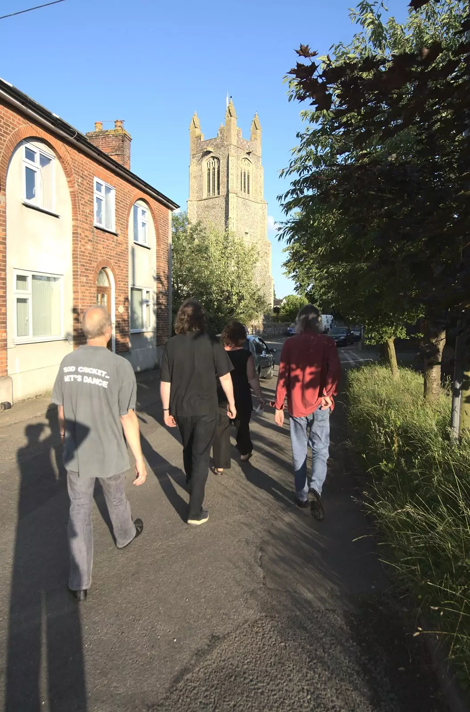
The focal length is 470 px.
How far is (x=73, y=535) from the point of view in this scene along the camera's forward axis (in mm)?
3082

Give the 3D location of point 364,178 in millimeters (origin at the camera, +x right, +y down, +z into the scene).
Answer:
(855, -1177, 3107)

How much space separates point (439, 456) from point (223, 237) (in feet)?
78.8

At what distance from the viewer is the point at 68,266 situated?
11.7 m

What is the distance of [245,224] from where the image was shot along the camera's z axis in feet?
231

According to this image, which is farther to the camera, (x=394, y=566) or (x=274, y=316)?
(x=274, y=316)

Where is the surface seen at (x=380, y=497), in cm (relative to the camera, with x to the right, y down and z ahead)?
(129, 126, 418)

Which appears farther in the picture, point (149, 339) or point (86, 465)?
point (149, 339)

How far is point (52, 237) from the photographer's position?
10961mm

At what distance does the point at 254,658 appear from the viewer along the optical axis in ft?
8.25

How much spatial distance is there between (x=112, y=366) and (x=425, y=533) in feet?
8.07

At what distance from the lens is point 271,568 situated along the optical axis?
3443 mm

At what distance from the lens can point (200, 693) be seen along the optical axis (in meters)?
2.29

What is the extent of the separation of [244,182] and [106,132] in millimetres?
59711

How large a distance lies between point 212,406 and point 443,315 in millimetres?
2156

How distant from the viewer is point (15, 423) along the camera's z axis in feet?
25.9

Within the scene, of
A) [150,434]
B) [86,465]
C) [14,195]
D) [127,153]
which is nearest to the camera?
[86,465]

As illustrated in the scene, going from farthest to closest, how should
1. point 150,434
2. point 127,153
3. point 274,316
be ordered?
point 274,316, point 127,153, point 150,434

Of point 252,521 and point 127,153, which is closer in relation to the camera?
point 252,521

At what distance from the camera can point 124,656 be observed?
8.30 ft

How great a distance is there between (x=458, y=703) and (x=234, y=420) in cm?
409

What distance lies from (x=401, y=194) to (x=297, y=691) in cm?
287

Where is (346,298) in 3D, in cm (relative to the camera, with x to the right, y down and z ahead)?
(207, -106, 873)
